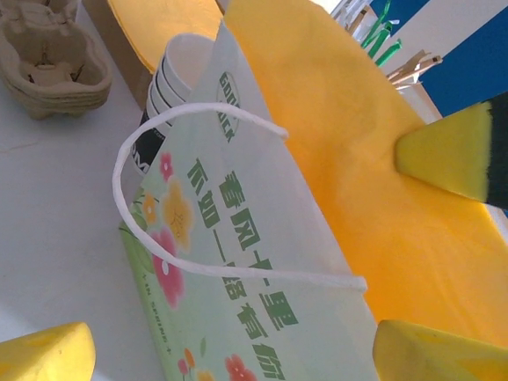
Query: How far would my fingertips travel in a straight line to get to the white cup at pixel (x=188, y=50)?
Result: 29.3 centimeters
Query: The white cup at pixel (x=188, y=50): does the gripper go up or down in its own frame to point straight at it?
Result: up
